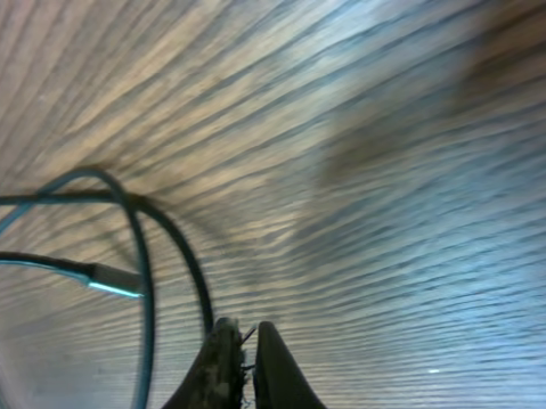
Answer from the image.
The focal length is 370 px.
[INFO] the surface at [180, 250] z distance from camera: 15.3 cm
[INFO] the surface at [180, 250]–the surface at [88, 324] distance: 11.3 cm
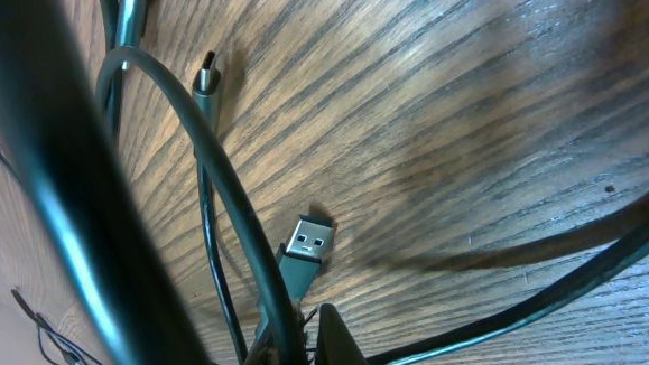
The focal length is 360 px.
[INFO] the surface at [589, 289] z distance from camera: 8.7 cm
[INFO] the surface at [276, 314]–the surface at [270, 124] distance: 6.3 cm
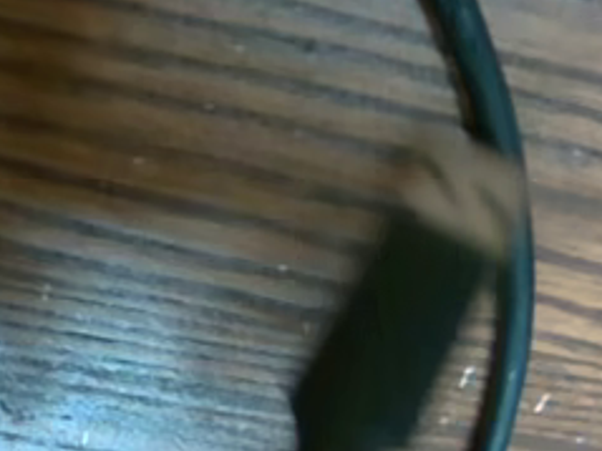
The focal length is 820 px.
[INFO] the surface at [489, 86] z distance from camera: 10.5 cm
[INFO] the surface at [489, 86]–the surface at [49, 366] distance: 6.5 cm
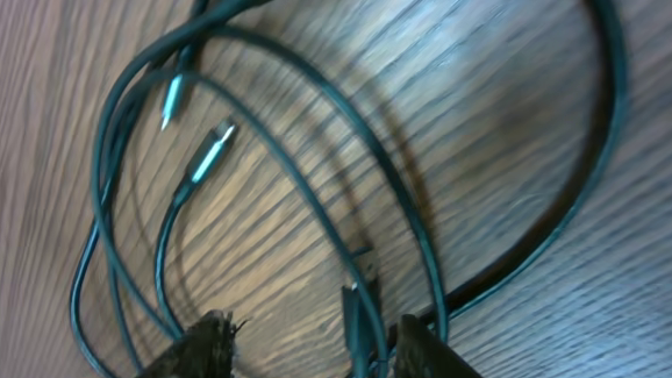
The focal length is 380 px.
[INFO] the surface at [437, 326] z distance from camera: 13.8 cm
[INFO] the surface at [424, 285]–the surface at [519, 232] distance: 3.8 cm
